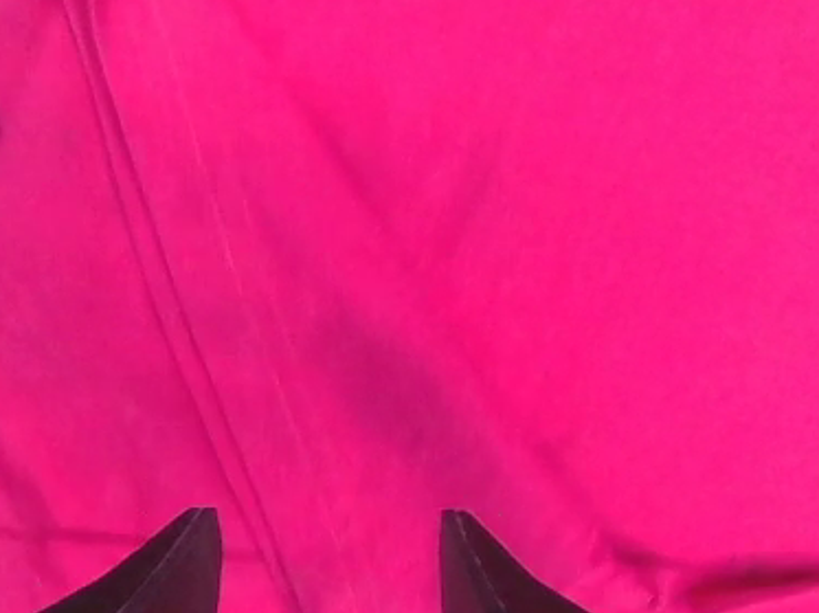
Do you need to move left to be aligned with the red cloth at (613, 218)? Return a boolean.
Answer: False
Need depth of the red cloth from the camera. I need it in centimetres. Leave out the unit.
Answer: 22.4
